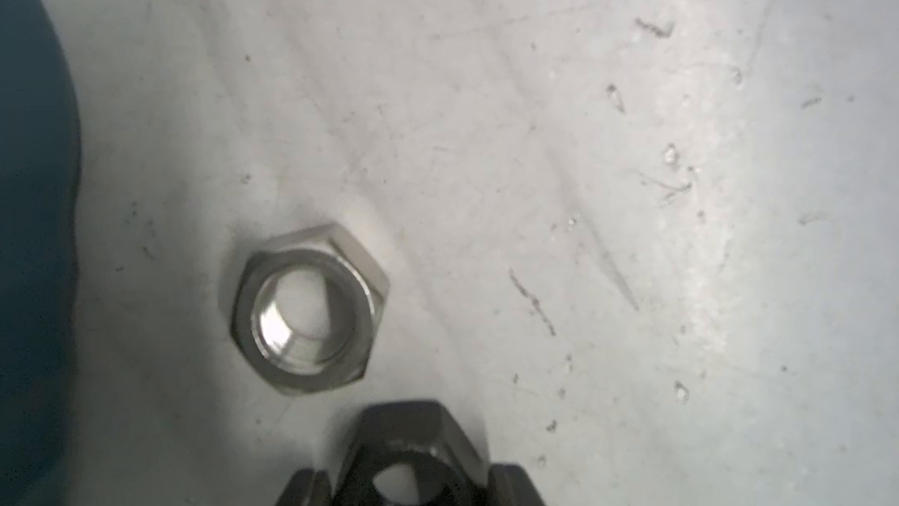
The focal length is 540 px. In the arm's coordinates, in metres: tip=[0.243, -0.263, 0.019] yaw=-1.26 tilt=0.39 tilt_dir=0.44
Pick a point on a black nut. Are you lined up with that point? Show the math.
Black nut: pixel (406, 504)
Where the gripper would land: (387, 485)
Error right in the picture ≈ 0.003 m
Error up in the picture ≈ -0.005 m
Picture right, in the arm's axes = (cos(yaw), sin(yaw)) = (cos(-1.26), sin(-1.26)) = (0.306, -0.952)
Picture up, in the arm's axes = (-sin(yaw), cos(yaw)) = (0.952, 0.306)
Move = error right × picture right + error up × picture up = 0.003 × (0.306, -0.952) + (-0.005) × (0.952, 0.306) = (-0.004, -0.004) m
Target = tip + move = (0.243, -0.263) + (-0.004, -0.004) = (0.239, -0.267) m
Distance to move = √((-0.004)² + (-0.004)²) = 0.006 m
Lined up (within 0.02 m)? 0.006 < 0.02, so yes
